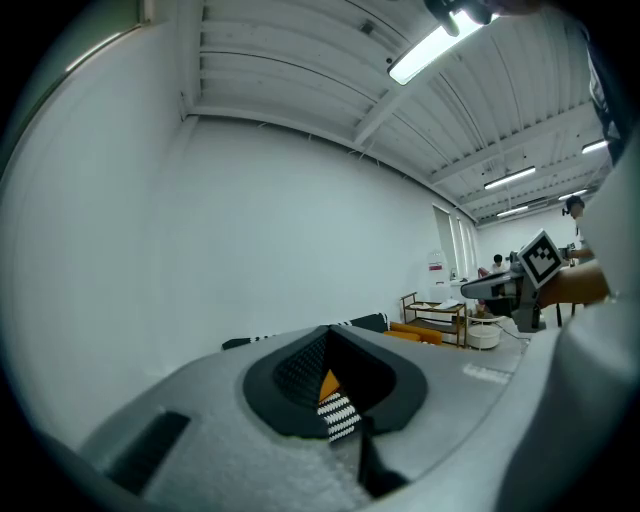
(1) What's the range from the camera to the spot at pixel (385,216)?
Solution: 1.87 m.
(2) At what distance from the camera does the spot at pixel (405,296) appear?
Solution: 1.68 m.
(3) What's farther from the viewpoint: the spot at pixel (422,270) or the spot at pixel (300,155)?
Solution: The spot at pixel (422,270).
(4) Measure the spot at pixel (422,270) to the spot at pixel (312,114), straight line.
Solution: 2.59 m.
(5) What distance is there between the spot at pixel (408,321) and the spot at pixel (405,296)?
Solution: 0.33 m.
(6) In this photo, does the spot at pixel (312,114) lie less than 3 m from the point the shot was taken from? Yes or no?
Solution: Yes.
